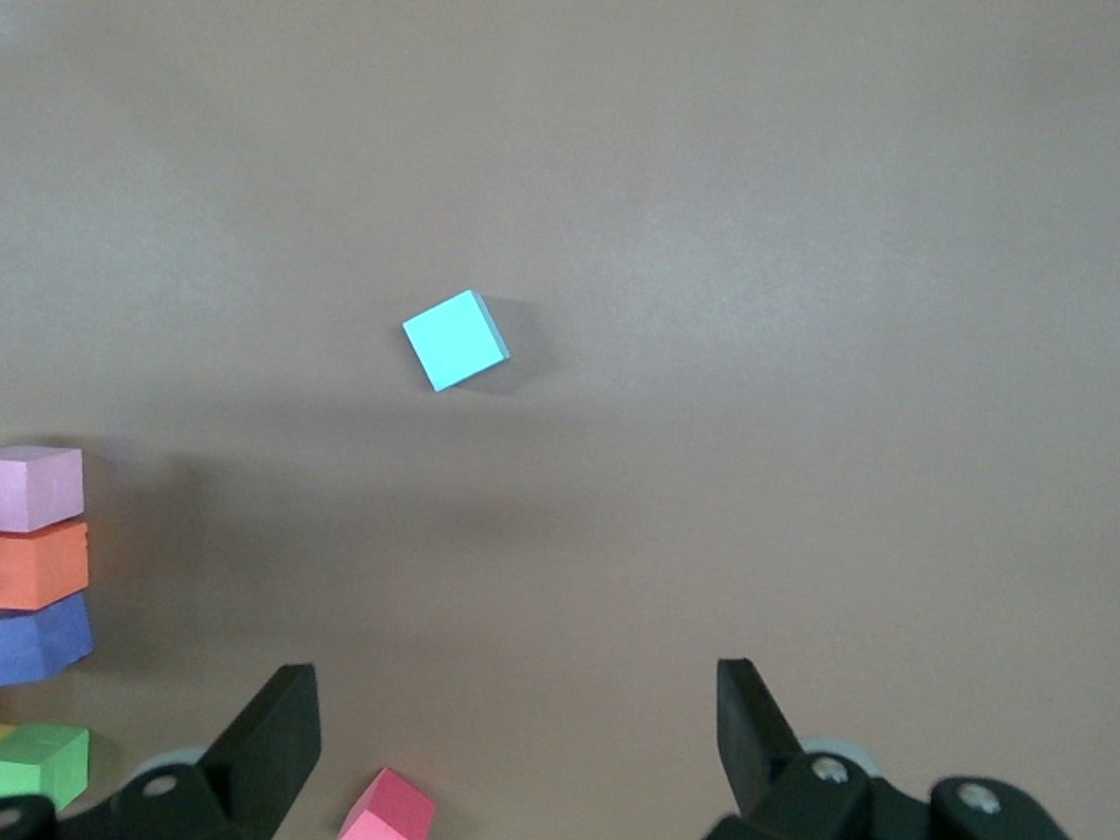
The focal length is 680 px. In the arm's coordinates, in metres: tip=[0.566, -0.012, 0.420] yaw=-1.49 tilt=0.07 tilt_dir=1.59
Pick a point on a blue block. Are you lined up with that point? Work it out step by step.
Blue block: pixel (457, 340)
Where the gripper would land: (579, 436)
Gap right in the picture ≈ -0.091 m
Gap up in the picture ≈ 0.084 m
Picture right, in the arm's axes = (cos(yaw), sin(yaw)) = (cos(-1.49), sin(-1.49)) = (0.081, -0.997)
Picture up, in the arm's axes = (-sin(yaw), cos(yaw)) = (0.997, 0.081)
Move = gap right * picture right + gap up * picture up = -0.091 * (0.081, -0.997) + 0.084 * (0.997, 0.081) = (0.076, 0.098) m
New position = tip + move = (0.566, -0.012) + (0.076, 0.098) = (0.642, 0.086) m
Length of the move = sqrt(0.076^2 + 0.098^2) = 0.124 m
Lined up (within 0.02 m)? 0.124 >= 0.02, so no
